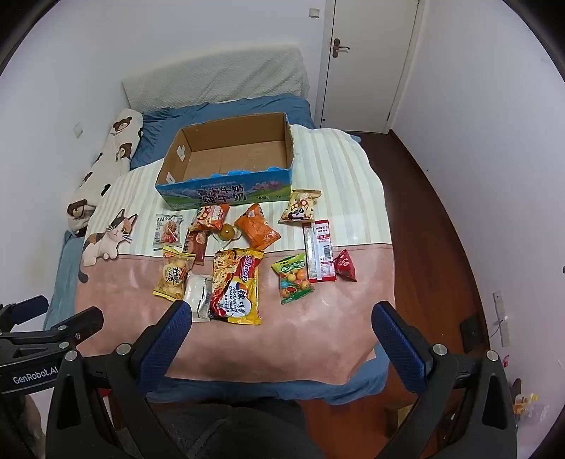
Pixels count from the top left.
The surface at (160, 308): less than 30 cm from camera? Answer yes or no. no
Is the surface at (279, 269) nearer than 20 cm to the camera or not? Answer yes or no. no
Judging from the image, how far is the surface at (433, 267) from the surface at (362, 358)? around 109 cm
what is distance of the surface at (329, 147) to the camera around 51 cm
